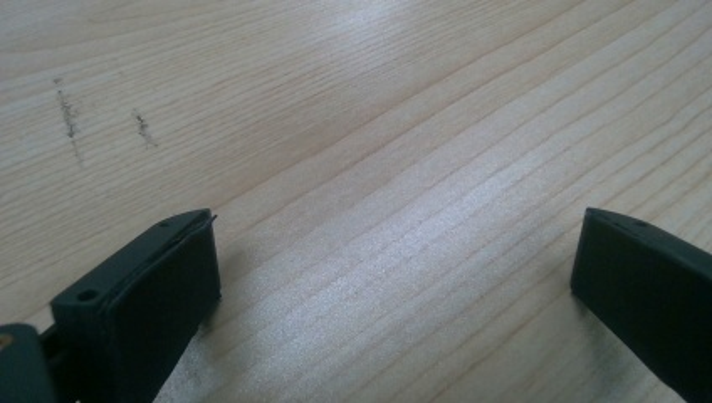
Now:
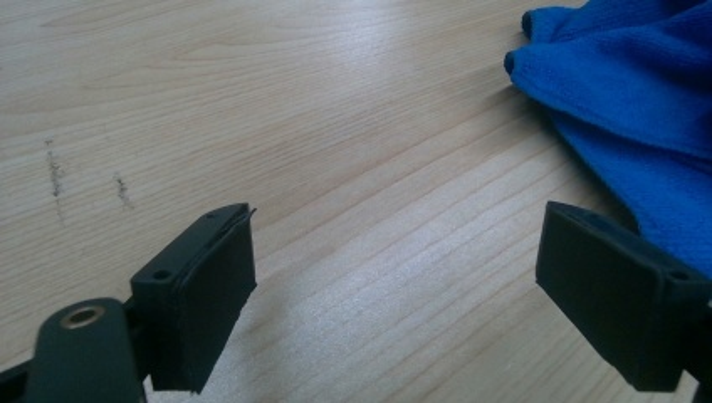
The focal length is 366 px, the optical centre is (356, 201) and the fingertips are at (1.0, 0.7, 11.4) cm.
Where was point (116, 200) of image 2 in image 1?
[137, 138]
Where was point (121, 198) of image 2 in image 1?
[143, 136]
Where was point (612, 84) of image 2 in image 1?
out of view
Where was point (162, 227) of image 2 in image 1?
[190, 165]
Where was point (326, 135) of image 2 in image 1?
[363, 58]
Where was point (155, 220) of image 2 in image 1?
[182, 158]
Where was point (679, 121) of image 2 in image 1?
out of view
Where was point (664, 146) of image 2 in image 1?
out of view
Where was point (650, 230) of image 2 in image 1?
out of view
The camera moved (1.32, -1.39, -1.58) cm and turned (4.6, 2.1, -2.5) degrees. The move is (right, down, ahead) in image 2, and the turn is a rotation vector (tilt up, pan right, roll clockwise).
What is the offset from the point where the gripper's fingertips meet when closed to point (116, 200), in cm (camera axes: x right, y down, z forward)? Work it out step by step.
Match in image 1: (137, 138)
Lens distortion: small
Without the rotation = (137, 138) rotated by (-4.6, -2.1, 2.5) degrees = (123, 157)
Shift in y = 157 - 200 = -43 px
Pixels from centre = 157 - 201 = -44 px
Depth = (focal length * move down - pixels from centre * move ahead) / shift = (366 * (-1.39) - (-44) * (-1.58)) / (-43) = (-508.74 - 69.52) / (-43) = -578.26 / (-43) = 13.4 cm
Right of the camera = (x - centre x) * depth / focal length = (116 - 356) * 13.4 / 366 = -8.8 cm
Down from the camera = (y - centre y) * depth / focal length = (200 - 201) * 13.4 / 366 = 0.0 cm
From the fingertips = (right, down, depth) - fingertips = (-8.8, 0.0, 13.4) - (1.0, 0.7, 11.4) = (-9.8, -0.7, 2.0) cm
Is that point where the fingertips would close? no
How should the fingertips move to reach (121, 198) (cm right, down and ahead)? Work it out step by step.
Match in image 1: (143, 136)
Lens distortion: small
Without the rotation = (143, 136) rotated by (-4.6, -2.1, 2.5) degrees = (130, 155)
Shift in y = 155 - 198 = -43 px
Pixels from centre = 155 - 201 = -46 px
Depth = (focal length * move down - pixels from centre * move ahead) / shift = (366 * (-1.39) - (-46) * (-1.58)) / (-43) = (-508.74 - 72.68) / (-43) = -581.42 / (-43) = 13.5 cm
Right of the camera = (x - centre x) * depth / focal length = (121 - 356) * 13.5 / 366 = -8.7 cm
Down from the camera = (y - centre y) * depth / focal length = (198 - 201) * 13.5 / 366 = -0.1 cm
From the fingertips = (right, down, depth) - fingertips = (-8.7, -0.1, 13.5) - (1.0, 0.7, 11.4) = (-9.7, -0.8, 2.1) cm
Is that point where the fingertips would close? no
